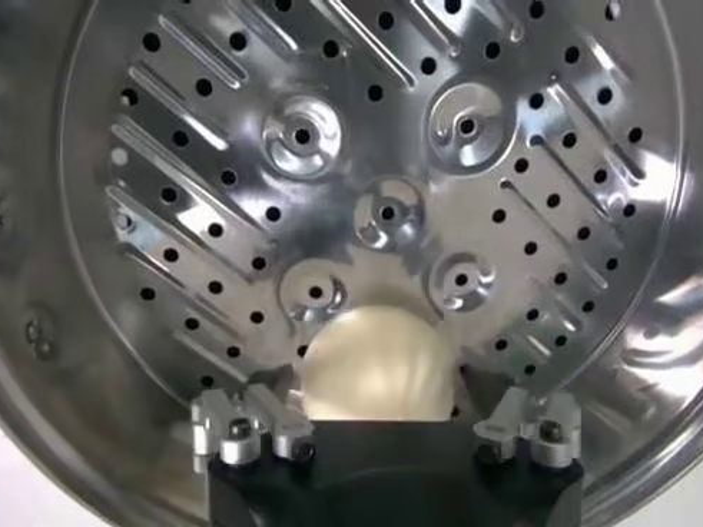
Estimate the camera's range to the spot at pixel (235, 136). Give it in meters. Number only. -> 0.200
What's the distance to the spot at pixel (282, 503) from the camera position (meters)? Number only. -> 0.127
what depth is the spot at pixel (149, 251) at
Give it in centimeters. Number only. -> 21.5
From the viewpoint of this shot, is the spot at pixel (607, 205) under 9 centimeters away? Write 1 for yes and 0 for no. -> 0
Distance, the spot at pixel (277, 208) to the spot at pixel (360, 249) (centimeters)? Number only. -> 4.3
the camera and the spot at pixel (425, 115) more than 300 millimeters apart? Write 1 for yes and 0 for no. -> 0
